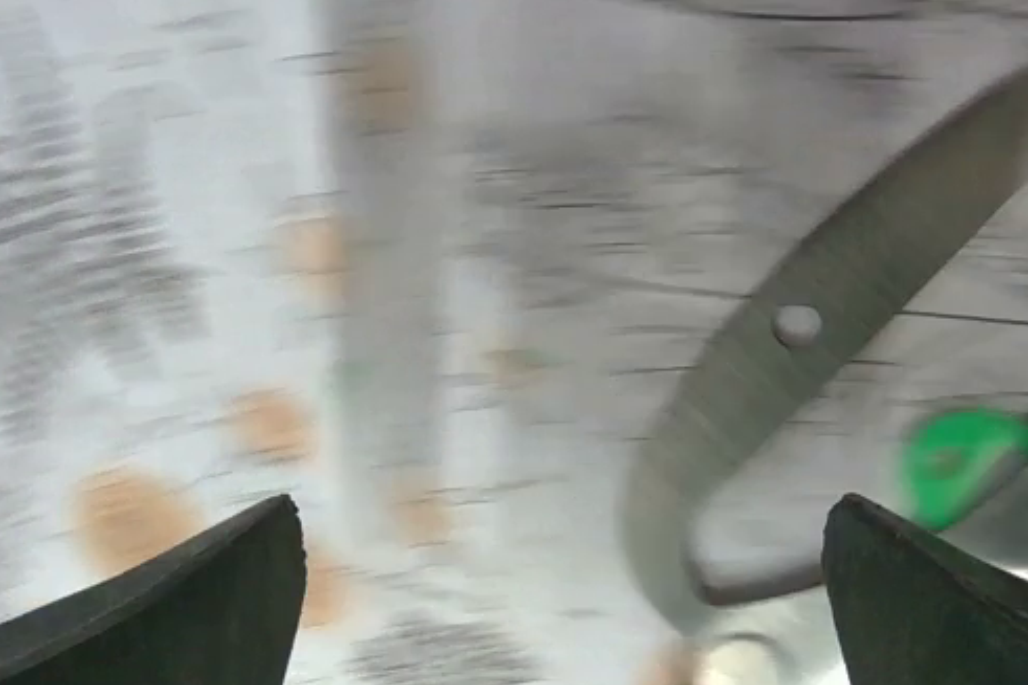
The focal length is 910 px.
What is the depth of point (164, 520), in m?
0.218
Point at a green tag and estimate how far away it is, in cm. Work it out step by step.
Position in the image: (962, 443)
Endpoints: (909, 498), (1008, 415)
Span in the image = √((1008 - 909)² + (498 - 415)²) = 129 px
True span ≈ 2.2 cm
Distance from the camera = focal length × true span / span in the image = 910 × 2.2 / 129 = 15.5 cm
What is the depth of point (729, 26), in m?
0.139
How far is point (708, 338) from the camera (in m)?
0.159
